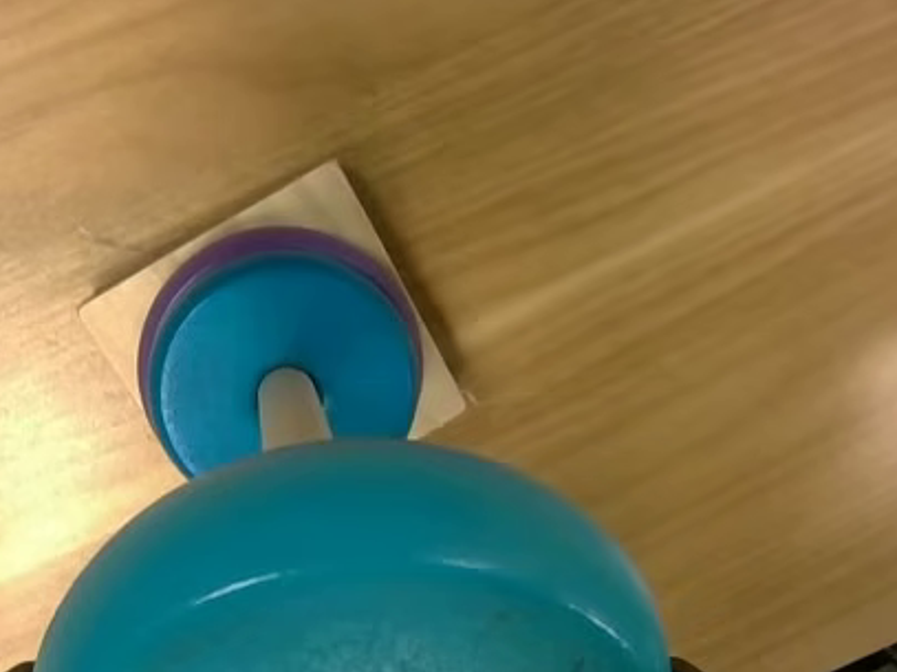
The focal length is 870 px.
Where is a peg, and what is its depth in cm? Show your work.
Position in the image: (289, 413)
Edge pixels: (258, 412), (321, 401)
Apparent size = √((321 − 258)² + (412 − 401)²) = 64 px
Physical size ≈ 1.4 cm
Distance = focal length × physical size ÷ apparent size = 870 × 1.4 ÷ 64 = 19.0 cm
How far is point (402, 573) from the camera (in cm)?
6.9
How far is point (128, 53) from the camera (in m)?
0.24
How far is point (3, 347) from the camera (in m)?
0.26
